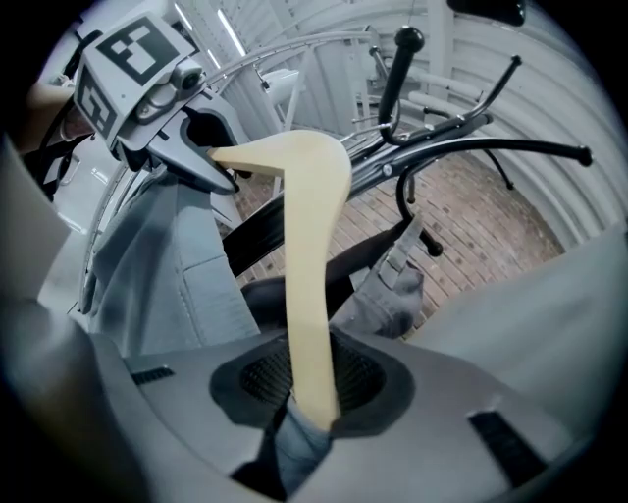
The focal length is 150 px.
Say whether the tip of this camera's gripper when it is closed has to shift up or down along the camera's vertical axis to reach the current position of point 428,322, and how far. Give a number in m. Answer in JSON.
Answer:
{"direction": "down", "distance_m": 0.172}

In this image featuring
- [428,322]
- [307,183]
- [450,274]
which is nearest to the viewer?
[307,183]

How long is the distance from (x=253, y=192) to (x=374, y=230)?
2.813 ft

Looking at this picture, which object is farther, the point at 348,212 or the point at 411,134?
the point at 348,212

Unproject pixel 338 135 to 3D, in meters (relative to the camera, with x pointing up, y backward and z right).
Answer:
(0.788, -0.842, 0.154)

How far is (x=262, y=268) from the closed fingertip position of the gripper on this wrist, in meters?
0.661

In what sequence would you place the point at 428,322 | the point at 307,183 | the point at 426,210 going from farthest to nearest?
1. the point at 426,210
2. the point at 428,322
3. the point at 307,183

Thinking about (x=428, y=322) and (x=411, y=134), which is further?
(x=428, y=322)

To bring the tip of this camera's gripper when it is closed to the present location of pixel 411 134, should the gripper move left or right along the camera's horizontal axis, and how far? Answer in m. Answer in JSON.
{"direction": "right", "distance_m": 0.115}

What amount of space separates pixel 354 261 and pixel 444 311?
400 mm

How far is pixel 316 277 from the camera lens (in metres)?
0.096

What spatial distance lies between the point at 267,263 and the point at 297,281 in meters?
0.661

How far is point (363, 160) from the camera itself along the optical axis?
13.7cm

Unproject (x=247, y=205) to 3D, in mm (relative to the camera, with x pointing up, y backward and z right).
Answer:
(316, -937, -459)

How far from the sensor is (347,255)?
0.633ft

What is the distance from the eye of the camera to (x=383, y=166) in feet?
0.439

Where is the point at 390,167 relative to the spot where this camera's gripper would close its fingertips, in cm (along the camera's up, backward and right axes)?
(14.3, -2.9, 8.6)

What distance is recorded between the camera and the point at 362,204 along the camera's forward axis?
694mm

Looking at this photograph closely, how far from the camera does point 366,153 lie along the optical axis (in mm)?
137

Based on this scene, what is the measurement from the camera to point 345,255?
0.195 meters

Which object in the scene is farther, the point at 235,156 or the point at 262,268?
the point at 262,268

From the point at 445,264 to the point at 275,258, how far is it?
76.2 cm

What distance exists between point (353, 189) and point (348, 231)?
1.736ft

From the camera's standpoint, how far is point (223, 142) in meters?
0.127

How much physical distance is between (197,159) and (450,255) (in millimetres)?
779

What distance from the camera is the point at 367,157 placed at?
0.447ft

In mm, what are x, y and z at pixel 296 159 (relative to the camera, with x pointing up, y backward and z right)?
(70, -101, -14)
